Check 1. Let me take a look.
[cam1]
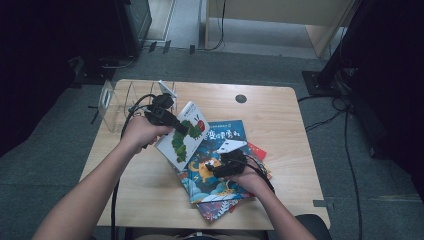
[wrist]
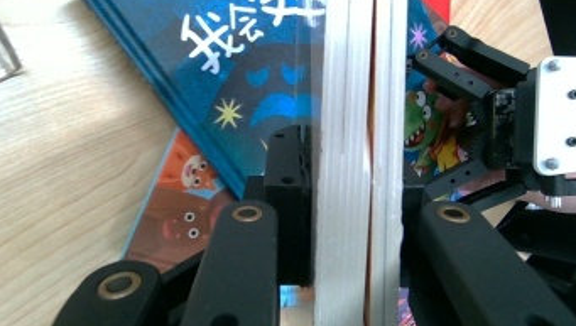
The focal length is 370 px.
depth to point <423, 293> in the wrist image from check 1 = 0.078 m
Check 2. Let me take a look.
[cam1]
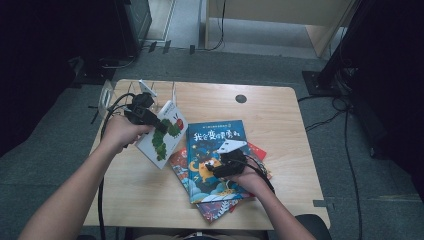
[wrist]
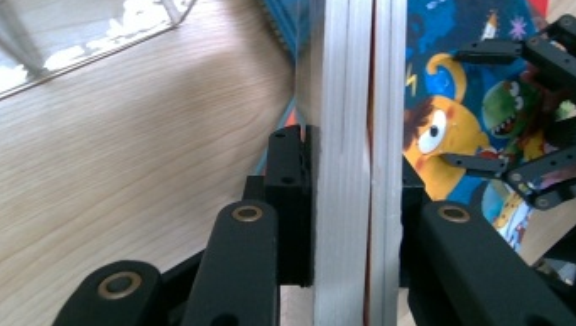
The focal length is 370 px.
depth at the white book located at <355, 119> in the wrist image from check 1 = 0.071 m
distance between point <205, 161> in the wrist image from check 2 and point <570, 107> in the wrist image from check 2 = 0.312 m
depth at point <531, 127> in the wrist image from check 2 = 0.313 m
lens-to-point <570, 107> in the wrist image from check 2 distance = 0.313 m
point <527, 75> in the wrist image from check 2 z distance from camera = 0.282 m
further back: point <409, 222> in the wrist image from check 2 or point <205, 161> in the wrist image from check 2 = Point <205, 161> in the wrist image from check 2
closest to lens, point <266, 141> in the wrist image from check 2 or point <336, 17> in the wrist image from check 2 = Point <336, 17> in the wrist image from check 2
